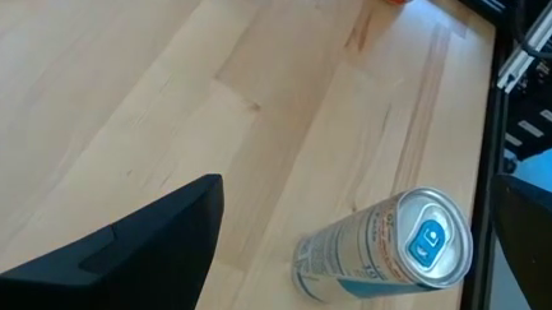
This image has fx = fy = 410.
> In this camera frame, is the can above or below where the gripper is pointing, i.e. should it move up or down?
down
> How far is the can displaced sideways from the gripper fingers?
right by 2.4 cm
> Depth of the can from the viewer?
roughly 21.0 cm
